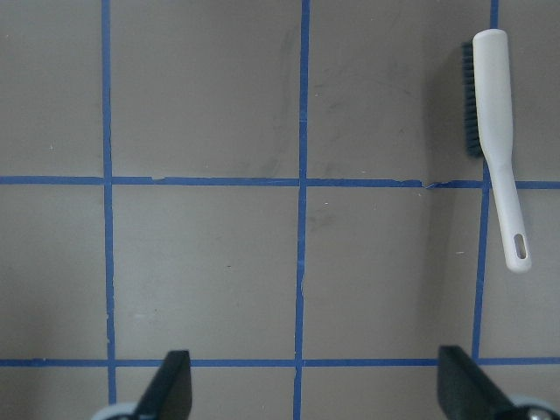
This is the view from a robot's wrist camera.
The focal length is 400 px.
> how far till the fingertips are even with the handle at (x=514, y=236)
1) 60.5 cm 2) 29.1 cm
2
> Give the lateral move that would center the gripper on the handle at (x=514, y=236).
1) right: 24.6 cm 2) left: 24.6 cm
1
